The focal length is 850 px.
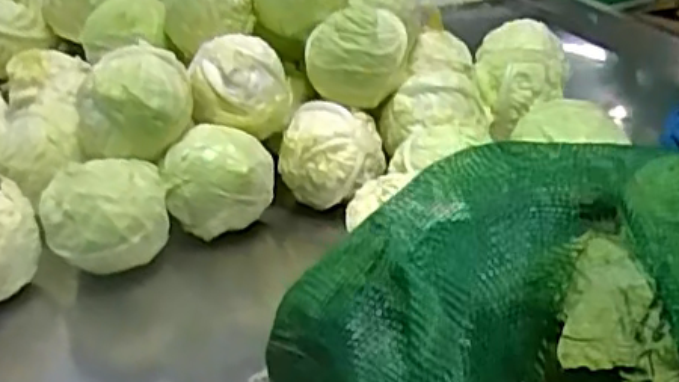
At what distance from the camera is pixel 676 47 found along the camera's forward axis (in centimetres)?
168.3

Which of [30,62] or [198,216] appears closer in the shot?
[198,216]

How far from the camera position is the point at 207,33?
1.220m

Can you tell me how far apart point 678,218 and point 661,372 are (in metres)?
0.202

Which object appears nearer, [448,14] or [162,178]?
[162,178]

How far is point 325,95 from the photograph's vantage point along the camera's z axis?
1.124 meters

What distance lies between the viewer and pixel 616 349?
0.584m

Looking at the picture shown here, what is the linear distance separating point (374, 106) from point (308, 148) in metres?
0.128

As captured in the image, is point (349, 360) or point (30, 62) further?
point (30, 62)

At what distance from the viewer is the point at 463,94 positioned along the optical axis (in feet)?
3.567

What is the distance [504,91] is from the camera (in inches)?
44.00

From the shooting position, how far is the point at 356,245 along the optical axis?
64.7 cm

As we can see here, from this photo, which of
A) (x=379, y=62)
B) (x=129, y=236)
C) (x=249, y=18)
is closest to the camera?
(x=129, y=236)

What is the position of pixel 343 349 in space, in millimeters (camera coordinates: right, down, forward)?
(3, 107, 579)

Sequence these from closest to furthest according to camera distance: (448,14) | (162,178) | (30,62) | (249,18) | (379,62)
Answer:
(162,178) → (379,62) → (249,18) → (30,62) → (448,14)

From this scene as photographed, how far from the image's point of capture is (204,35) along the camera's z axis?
48.19 inches

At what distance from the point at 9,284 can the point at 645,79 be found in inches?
55.02

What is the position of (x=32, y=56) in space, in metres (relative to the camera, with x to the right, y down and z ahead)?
(-0.502, -0.220, 1.414)

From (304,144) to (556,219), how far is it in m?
0.438

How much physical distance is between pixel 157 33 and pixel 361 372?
0.782m

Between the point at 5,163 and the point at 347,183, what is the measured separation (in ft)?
1.401

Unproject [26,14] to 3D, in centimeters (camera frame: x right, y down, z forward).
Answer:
(-53.6, -30.2, 147.8)

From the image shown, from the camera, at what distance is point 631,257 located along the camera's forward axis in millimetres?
622
